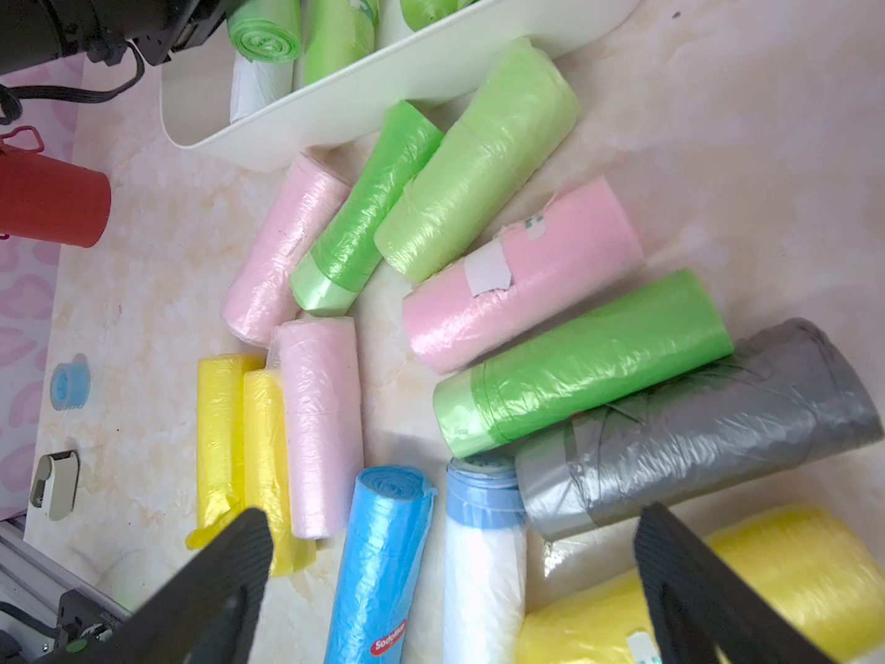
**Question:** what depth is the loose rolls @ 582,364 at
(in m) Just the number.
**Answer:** 0.203

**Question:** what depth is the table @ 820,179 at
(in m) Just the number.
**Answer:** 0.199

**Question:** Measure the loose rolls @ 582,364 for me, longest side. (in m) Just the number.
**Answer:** 0.145

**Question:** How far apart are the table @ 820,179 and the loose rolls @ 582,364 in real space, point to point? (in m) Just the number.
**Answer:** 0.140

